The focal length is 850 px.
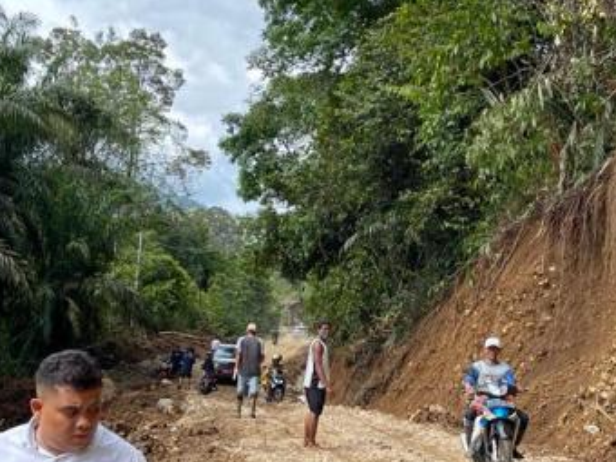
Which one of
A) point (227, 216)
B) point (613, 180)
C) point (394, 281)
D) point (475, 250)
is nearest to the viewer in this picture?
point (613, 180)

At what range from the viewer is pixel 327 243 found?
1977 centimetres

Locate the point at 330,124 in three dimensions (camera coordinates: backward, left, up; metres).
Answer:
(-19.48, -0.54, 2.44)

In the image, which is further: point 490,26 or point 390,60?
point 390,60

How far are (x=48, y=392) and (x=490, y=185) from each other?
507 inches

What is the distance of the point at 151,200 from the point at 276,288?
27354mm

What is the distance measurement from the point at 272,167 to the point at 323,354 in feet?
38.0

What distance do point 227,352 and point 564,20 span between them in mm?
15320

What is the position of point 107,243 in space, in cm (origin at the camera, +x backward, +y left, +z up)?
(-2555, 591, -39)

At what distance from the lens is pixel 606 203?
11.3 m

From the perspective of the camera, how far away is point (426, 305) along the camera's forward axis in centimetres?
1701

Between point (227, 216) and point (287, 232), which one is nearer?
point (287, 232)

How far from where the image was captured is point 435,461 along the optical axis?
30.5 feet

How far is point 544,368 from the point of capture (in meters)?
11.5

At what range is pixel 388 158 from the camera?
18.4 metres

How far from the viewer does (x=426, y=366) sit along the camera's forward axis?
1566 centimetres

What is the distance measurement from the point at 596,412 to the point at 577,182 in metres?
4.20

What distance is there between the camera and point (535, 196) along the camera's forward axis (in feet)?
44.6

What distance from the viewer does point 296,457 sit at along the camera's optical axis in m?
9.78

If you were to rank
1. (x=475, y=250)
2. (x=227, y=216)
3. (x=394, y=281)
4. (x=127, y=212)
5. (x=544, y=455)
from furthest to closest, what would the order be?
1. (x=227, y=216)
2. (x=127, y=212)
3. (x=394, y=281)
4. (x=475, y=250)
5. (x=544, y=455)

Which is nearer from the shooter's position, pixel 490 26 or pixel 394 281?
pixel 490 26

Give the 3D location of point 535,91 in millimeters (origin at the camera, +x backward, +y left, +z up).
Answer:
(-11802, -3201, 1955)

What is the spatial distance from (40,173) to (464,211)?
1223cm
